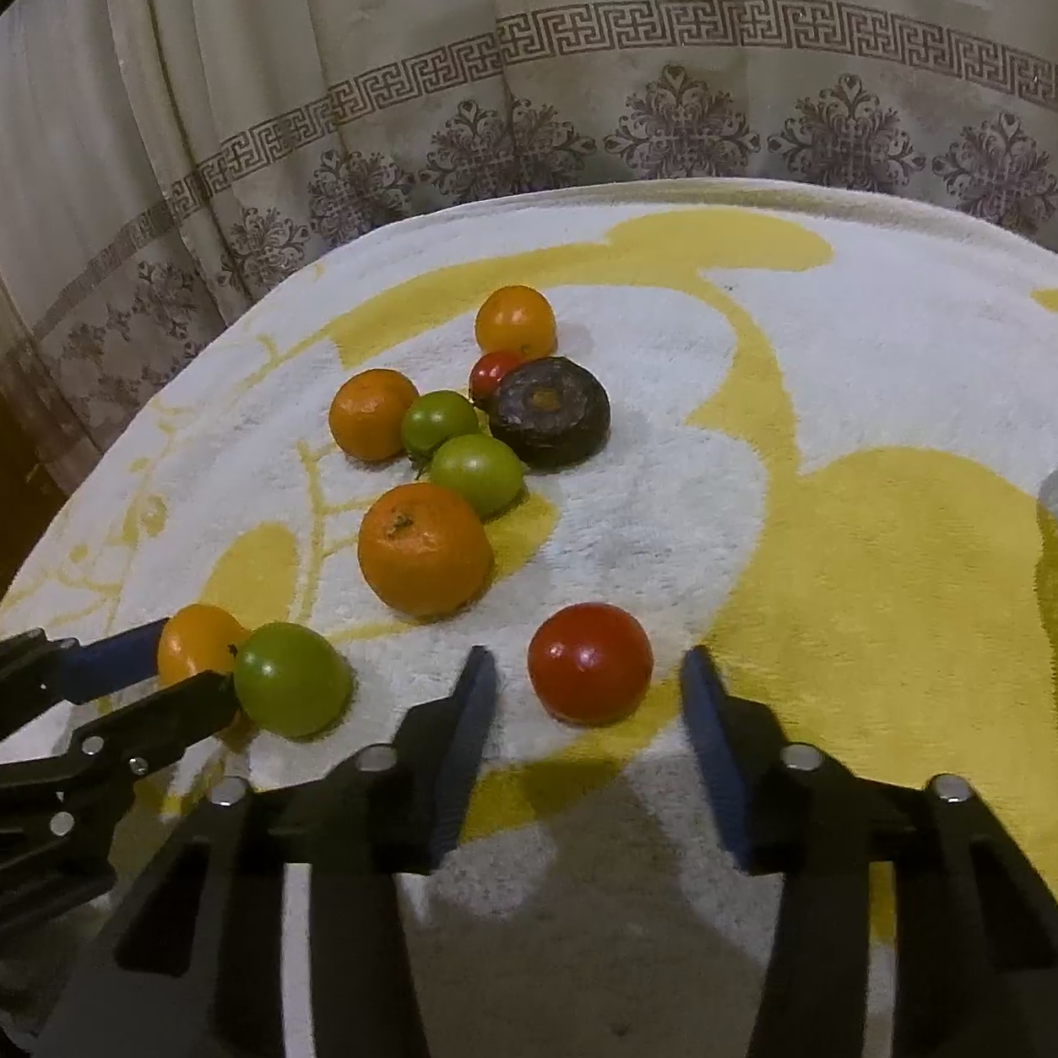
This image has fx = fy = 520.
Q: Adding atmospheric haze in post, where far objects fade toward gray, which of the dark brown fruit at 550,409 or the small red tomato at 592,653 would fade more toward gray?
A: the dark brown fruit
Q: A robot ignoring depth compares the image sizes of the dark brown fruit at 550,409 and the small red tomato at 592,653. Would it overestimate or underestimate the true size of the small red tomato at 592,653 relative to the dark brown fruit at 550,409?
A: overestimate
